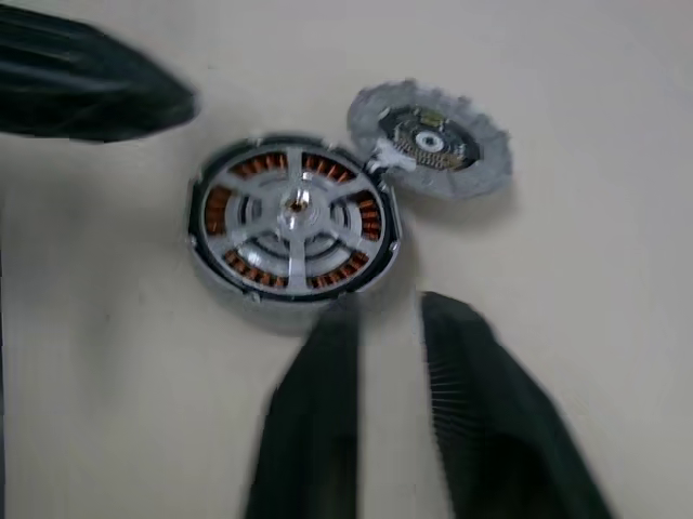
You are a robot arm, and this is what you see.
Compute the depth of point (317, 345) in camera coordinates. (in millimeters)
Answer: Approximately 77 millimeters.
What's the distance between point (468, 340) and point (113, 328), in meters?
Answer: It's about 0.151 meters.
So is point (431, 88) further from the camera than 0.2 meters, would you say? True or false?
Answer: true
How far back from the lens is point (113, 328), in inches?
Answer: It's roughly 6.8 inches from the lens.
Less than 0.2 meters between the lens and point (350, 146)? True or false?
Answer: false
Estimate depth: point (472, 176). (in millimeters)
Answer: 220 millimeters, roughly.
